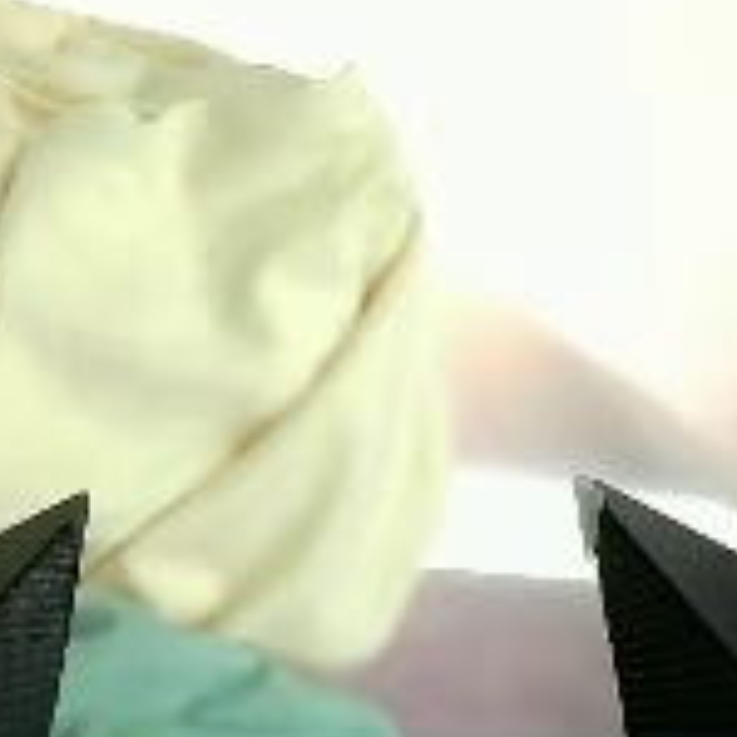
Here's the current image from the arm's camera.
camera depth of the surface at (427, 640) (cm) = 35.7
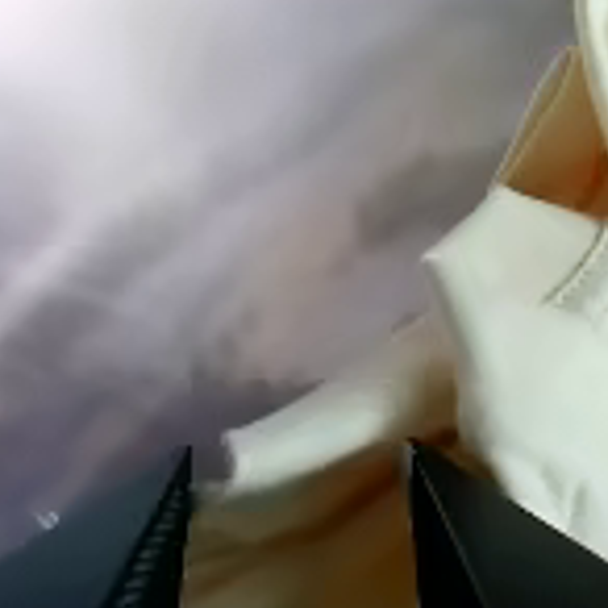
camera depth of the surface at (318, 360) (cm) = 24.1
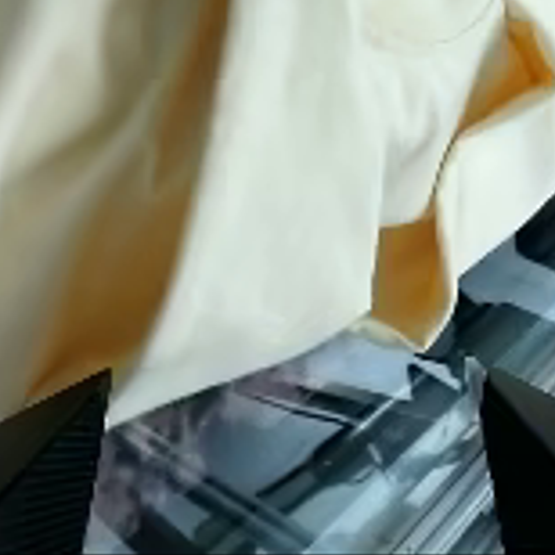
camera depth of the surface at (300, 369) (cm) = 39.1
